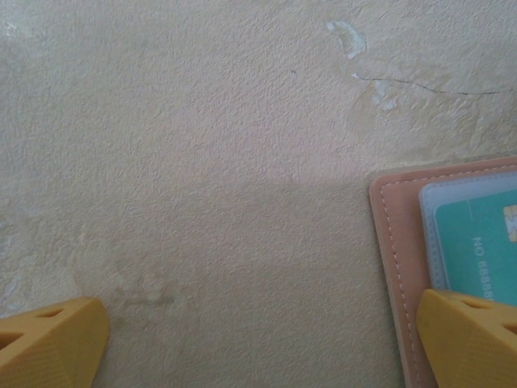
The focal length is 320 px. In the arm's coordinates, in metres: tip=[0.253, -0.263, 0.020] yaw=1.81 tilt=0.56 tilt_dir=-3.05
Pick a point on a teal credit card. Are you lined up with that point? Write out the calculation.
Teal credit card: pixel (477, 228)
Going straight down, the gripper lands at: (256, 302)
Gap right in the picture: about 0.066 m
Gap up in the picture: about 0.023 m
Picture right, in the arm's axes = (cos(yaw), sin(yaw)) = (cos(1.81), sin(1.81)) = (-0.237, 0.972)
Picture up, in the arm's axes = (-sin(yaw), cos(yaw)) = (-0.972, -0.237)
Move = gap right * picture right + gap up * picture up = 0.066 * (-0.237, 0.972) + 0.023 * (-0.972, -0.237) = (-0.038, 0.059) m
Goal = tip + move = (0.253, -0.263) + (-0.038, 0.059) = (0.215, -0.204) m
Length of the move = sqrt((-0.038)^2 + 0.059^2) = 0.070 m
Lined up (within 0.02 m)? 0.070 >= 0.02, so no
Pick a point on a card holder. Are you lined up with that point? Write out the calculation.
Card holder: pixel (393, 193)
Going straight down, the gripper lands at: (256, 302)
Gap right in the picture: about 0.044 m
Gap up in the picture: about 0.034 m
Picture right, in the arm's axes = (cos(yaw), sin(yaw)) = (cos(1.81), sin(1.81)) = (-0.237, 0.972)
Picture up, in the arm's axes = (-sin(yaw), cos(yaw)) = (-0.972, -0.237)
Move = gap right * picture right + gap up * picture up = 0.044 * (-0.237, 0.972) + 0.034 * (-0.972, -0.237) = (-0.043, 0.035) m
Goal = tip + move = (0.253, -0.263) + (-0.043, 0.035) = (0.210, -0.228) m
Length of the move = sqrt((-0.043)^2 + 0.035^2) = 0.055 m
Lined up (within 0.02 m)? 0.055 >= 0.02, so no
